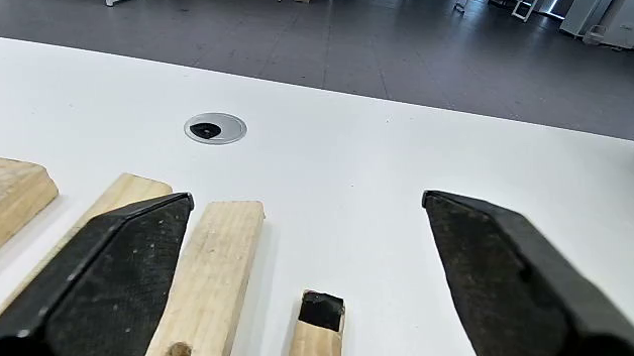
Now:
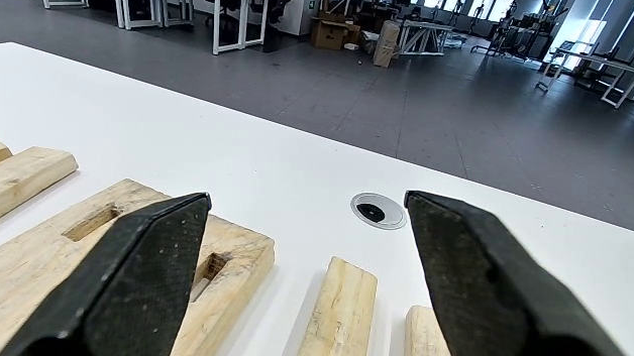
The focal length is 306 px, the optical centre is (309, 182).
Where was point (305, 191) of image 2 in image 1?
[134, 113]
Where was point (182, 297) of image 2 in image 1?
on the gripper
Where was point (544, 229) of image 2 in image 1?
[388, 119]
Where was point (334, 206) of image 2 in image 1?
[166, 124]
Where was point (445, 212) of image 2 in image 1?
on the gripper
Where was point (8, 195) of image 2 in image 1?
out of view
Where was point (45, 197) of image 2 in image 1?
out of view
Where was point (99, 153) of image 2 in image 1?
out of view
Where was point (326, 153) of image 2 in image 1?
[173, 76]
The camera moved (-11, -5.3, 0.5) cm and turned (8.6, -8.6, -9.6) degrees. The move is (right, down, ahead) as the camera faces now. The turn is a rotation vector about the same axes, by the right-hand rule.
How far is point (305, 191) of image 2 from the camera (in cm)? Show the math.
In image 1: (134, 113)
Lens distortion: small
With the camera's turn undone = (134, 113) rotated by (-8.6, 8.6, 9.6) degrees = (203, 141)
Parallax in x = 203 - 305 = -102 px
Pixels from centre = 203 - 309 = -106 px
Depth = (focal length × move right - pixels from centre × move ahead) / parallax = (306 × (-11) - (-106) × 0.5) / (-102) = (-3366 - (-53)) / (-102) = -3313 / (-102) = 32.5 cm
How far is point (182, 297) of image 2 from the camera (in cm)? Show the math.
In image 1: it moves with the camera, so can't triangulate
Depth by eye ≈ 8.3 cm
